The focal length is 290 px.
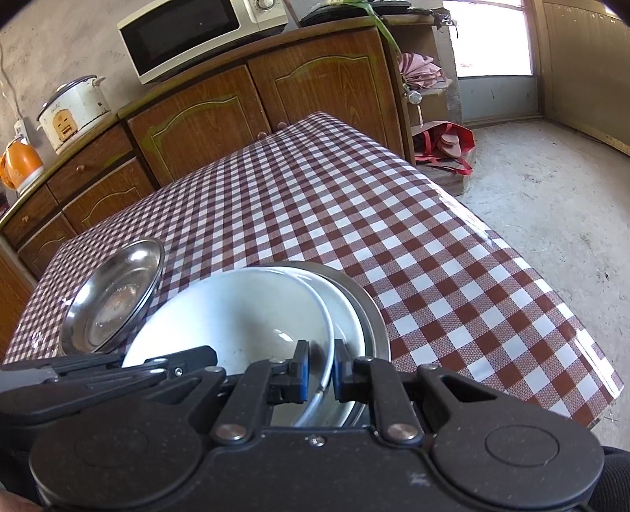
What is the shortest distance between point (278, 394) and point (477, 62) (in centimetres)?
201.4

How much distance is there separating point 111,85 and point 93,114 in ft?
1.091

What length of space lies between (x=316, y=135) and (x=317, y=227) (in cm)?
31.6

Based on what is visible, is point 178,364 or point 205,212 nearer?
point 178,364

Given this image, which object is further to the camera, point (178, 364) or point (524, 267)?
point (524, 267)

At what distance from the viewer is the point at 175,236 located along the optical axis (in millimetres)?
435

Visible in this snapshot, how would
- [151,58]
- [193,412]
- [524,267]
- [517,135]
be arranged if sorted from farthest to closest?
[517,135]
[151,58]
[524,267]
[193,412]

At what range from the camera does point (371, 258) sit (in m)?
0.276

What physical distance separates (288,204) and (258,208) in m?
0.050

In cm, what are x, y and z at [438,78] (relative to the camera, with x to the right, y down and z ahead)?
(44.3, -71.4, 81.6)

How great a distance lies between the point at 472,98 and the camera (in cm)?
135.3

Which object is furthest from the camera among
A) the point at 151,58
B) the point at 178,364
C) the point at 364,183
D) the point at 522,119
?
the point at 522,119

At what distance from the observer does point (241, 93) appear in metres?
0.662

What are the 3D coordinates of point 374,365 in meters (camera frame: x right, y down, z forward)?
(0.020, 0.030, 0.095)

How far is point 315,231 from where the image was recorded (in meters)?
0.330

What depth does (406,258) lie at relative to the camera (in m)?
0.262

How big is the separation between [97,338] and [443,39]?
168.9 centimetres

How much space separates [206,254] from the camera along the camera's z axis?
36.7 cm

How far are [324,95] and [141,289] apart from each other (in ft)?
2.245

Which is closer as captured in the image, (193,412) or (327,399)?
(193,412)

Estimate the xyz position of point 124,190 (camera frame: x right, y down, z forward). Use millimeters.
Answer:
(-612, -276, 762)

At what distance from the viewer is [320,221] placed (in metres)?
0.340

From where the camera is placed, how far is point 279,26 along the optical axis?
2.023 feet
